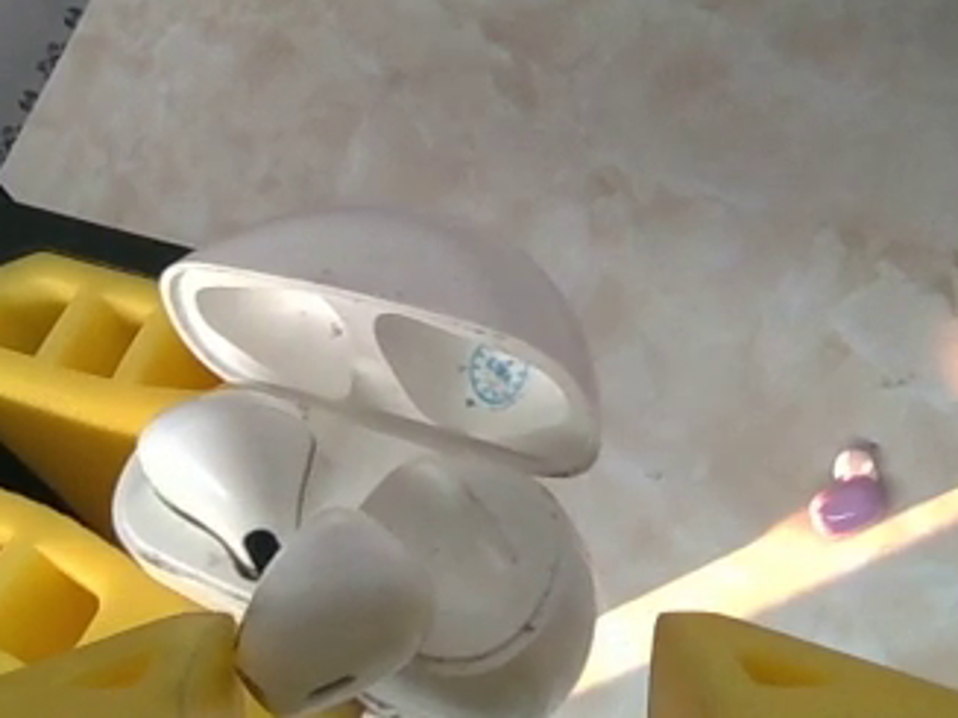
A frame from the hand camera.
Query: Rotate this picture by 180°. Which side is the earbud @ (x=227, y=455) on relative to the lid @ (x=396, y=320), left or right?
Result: right
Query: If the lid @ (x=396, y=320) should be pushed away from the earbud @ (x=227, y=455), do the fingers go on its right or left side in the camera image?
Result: left
